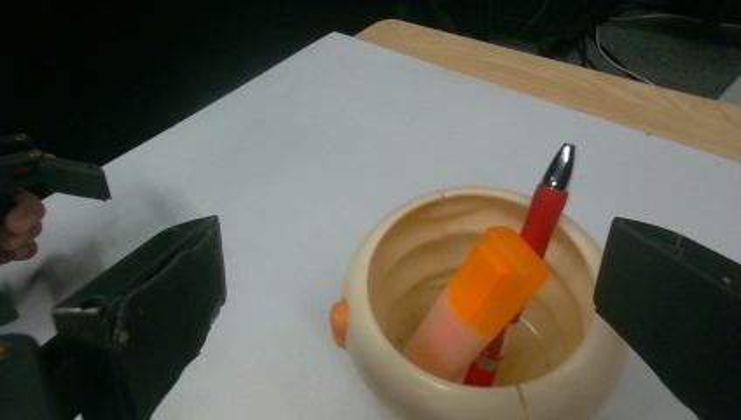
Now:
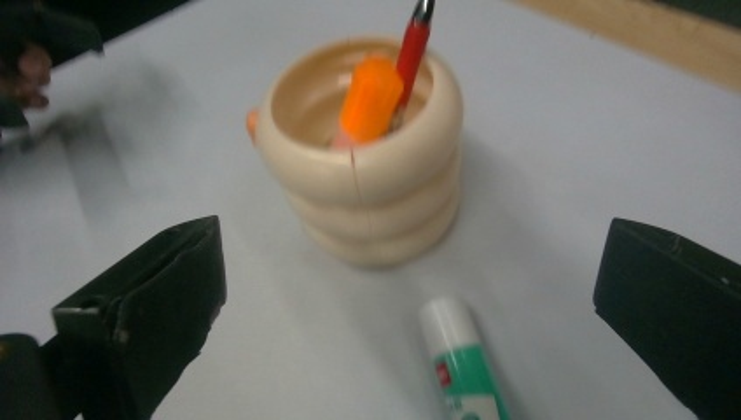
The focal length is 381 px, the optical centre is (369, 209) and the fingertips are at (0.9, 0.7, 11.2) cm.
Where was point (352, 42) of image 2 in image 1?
[447, 195]
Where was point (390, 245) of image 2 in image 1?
out of view
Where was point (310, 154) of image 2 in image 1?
[438, 384]
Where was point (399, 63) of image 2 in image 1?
[526, 231]
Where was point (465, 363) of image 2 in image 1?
out of view
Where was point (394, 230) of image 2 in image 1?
out of view
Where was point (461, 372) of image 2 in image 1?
out of view
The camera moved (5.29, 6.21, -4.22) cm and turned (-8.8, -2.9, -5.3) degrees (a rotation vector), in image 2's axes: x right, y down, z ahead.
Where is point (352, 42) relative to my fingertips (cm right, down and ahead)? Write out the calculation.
Match in image 1: (447, 195)
Lens distortion: small
Without the rotation = (447, 195) rotated by (8.8, 2.9, 5.3) degrees = (473, 144)
Disparity in x = 473 - 352 = 121 px
Pixels from centre = 473 - 369 = 104 px
Depth = (focal length * move right - pixels from centre * move ahead) / disparity = (381 * 5.29 - 104 * (-4.22)) / 121 = (2015.49 - (-438.88)) / 121 = 2454.37 / 121 = 20.3 cm
Right of the camera = (x - centre x) * depth / focal length = (352 - 369) * 20.3 / 381 = -0.9 cm
Down from the camera = (y - centre y) * depth / focal length = (42 - 209) * 20.3 / 381 = -8.9 cm
Offset = (right, down, depth) - fingertips = (-0.9, -8.9, 20.3) - (0.9, 0.7, 11.2) = (-1.8, -9.6, 9.1) cm
Would the fingertips close on that exact spot? no
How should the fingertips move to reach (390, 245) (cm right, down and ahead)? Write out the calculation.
Match in image 1: out of view, so can't triangulate
Estimated depth ~ 20.8 cm
Right of the camera = (x - centre x) * depth / focal length = (390 - 369) * 20.8 / 381 = 1.1 cm
Down from the camera = (y - centre y) * depth / focal length = (245 - 209) * 20.8 / 381 = 2.0 cm
Offset = (right, down, depth) - fingertips = (1.1, 2.0, 20.8) - (0.9, 0.7, 11.2) = (0.2, 1.3, 9.6) cm
Would the fingertips close on that exact spot? no
